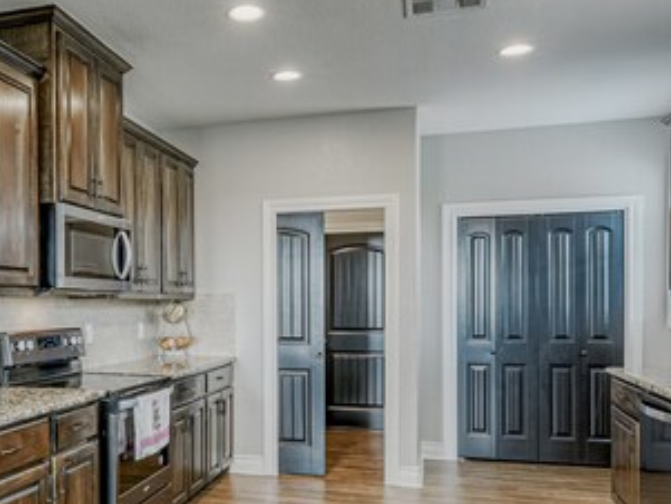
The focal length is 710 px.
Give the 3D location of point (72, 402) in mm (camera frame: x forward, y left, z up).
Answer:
(2840, 1116, -638)

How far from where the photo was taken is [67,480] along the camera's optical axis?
9.24 ft

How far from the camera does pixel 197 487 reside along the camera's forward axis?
4529 millimetres

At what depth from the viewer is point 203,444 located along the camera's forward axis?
466cm

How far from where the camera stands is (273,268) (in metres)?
5.44

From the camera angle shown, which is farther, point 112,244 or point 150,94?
point 150,94

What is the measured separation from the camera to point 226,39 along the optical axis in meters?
3.76

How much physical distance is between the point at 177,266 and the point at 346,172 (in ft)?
4.69

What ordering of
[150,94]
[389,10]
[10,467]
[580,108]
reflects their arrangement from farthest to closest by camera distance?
[580,108] > [150,94] > [389,10] > [10,467]

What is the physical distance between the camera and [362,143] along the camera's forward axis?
5.40 metres

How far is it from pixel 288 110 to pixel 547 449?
3.43 metres

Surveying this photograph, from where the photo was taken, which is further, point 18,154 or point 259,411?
point 259,411

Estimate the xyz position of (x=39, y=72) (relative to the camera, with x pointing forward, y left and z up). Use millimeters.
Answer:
(3163, 1370, 832)

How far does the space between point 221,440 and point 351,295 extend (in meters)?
2.52

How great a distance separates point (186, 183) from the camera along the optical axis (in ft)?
17.7

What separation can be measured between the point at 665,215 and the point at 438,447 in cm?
249

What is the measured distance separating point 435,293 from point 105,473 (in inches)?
142

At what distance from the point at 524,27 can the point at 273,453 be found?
3.35 meters

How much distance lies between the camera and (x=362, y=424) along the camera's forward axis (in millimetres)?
7390

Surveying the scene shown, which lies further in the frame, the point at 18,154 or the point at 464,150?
the point at 464,150

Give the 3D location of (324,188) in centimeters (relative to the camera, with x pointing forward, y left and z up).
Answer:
(542, 11, 46)

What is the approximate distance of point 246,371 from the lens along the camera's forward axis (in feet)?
17.8

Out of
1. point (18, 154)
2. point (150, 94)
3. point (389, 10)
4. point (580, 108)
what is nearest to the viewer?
point (18, 154)
